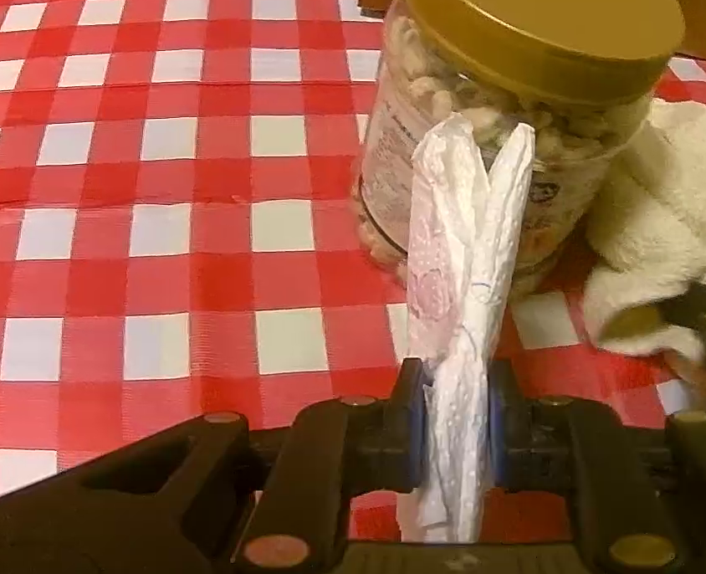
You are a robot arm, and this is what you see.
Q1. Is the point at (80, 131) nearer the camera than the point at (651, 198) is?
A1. no

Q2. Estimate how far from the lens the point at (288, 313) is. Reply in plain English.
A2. About 23.5 centimeters from the camera.

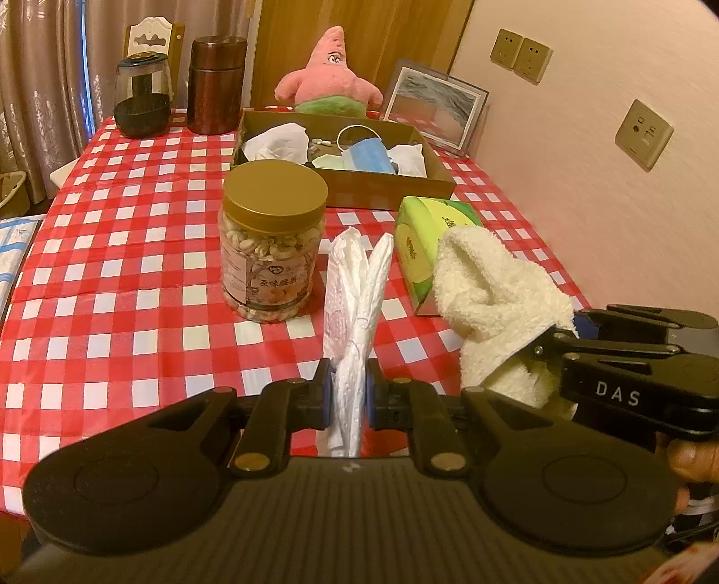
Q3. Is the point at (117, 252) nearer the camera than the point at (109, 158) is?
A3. yes

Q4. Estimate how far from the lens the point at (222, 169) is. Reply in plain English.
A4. About 46.7 centimeters from the camera.

